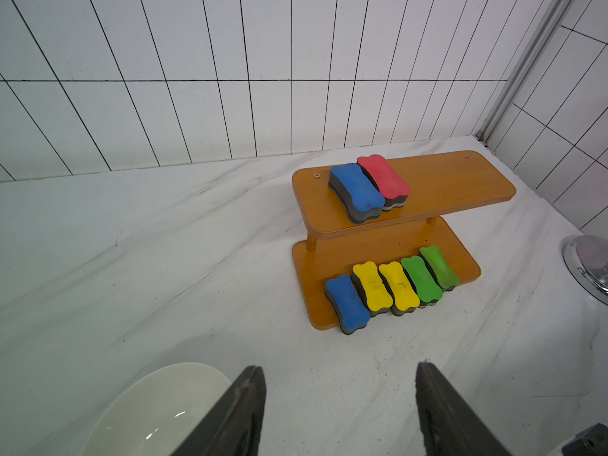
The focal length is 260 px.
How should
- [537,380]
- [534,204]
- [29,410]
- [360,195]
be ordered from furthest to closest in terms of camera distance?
[534,204] → [537,380] → [29,410] → [360,195]

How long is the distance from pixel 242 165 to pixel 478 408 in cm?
51.9

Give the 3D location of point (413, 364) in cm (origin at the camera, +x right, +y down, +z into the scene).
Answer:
(14.0, 16.3, 31.1)

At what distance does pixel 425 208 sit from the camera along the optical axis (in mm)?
278

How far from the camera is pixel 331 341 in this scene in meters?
0.326

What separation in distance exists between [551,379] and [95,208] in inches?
27.54

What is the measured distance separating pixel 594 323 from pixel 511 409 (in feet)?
0.750

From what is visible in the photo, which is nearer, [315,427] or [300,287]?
[315,427]

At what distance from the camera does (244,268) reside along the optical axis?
38.7 centimetres

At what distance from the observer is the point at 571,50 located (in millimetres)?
505

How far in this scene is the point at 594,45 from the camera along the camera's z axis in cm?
46.8

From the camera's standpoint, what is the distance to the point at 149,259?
0.388 meters

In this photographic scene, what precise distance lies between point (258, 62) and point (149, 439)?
19.83 inches

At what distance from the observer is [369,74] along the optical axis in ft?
1.716

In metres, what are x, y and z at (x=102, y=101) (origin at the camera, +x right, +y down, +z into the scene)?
(-0.312, -0.186, 0.444)

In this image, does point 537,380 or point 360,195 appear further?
point 537,380

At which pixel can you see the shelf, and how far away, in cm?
(448, 181), 31.0 cm

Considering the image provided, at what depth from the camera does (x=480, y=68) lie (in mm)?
580
